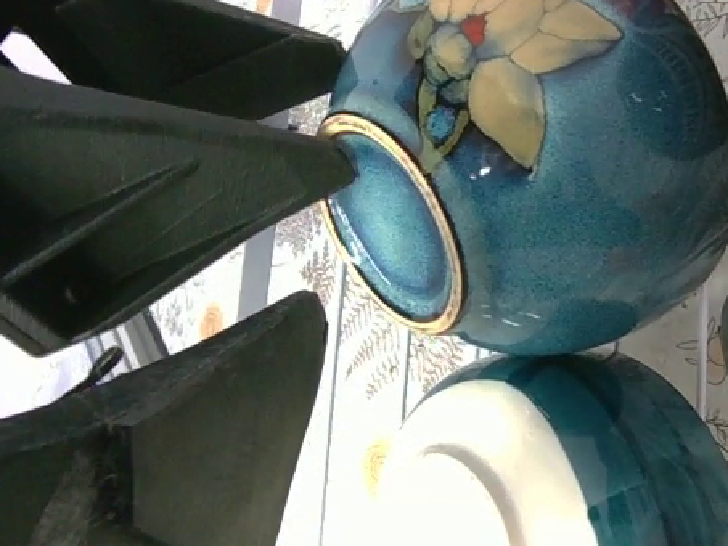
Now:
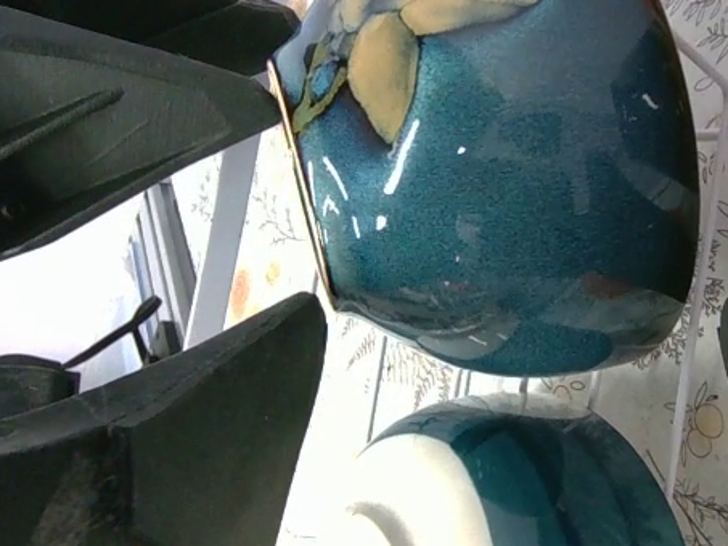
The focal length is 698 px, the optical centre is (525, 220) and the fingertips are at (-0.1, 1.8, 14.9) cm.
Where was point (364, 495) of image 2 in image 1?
[433, 439]
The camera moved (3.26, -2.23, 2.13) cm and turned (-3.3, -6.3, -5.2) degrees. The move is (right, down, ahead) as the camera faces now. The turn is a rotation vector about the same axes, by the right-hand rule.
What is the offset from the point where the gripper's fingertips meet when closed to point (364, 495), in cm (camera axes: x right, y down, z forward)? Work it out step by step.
Same point in image 1: (433, 439)
Lens distortion: small
With the camera's turn undone = (433, 439) rotated by (3.3, 6.3, 5.2) degrees = (494, 388)
Disparity in x = 494 - 364 = 130 px
Pixels from centre = 494 - 525 = -31 px
Depth = (focal length · move right - pixels from centre · move ahead) / disparity = (698 · 3.26 - (-31) · 2.13) / 130 = (2275.48 - (-66.03)) / 130 = 2341.51 / 130 = 18.0 cm
Right of the camera = (x - centre x) · depth / focal length = (364 - 525) · 18.0 / 698 = -4.2 cm
Down from the camera = (y - centre y) · depth / focal length = (495 - 220) · 18.0 / 698 = 7.1 cm
From the fingertips = (right, down, depth) - fingertips = (-4.2, 7.1, 18.0) - (-0.1, 1.8, 14.9) = (-4.1, 5.3, 3.1) cm
Between the fingers? no
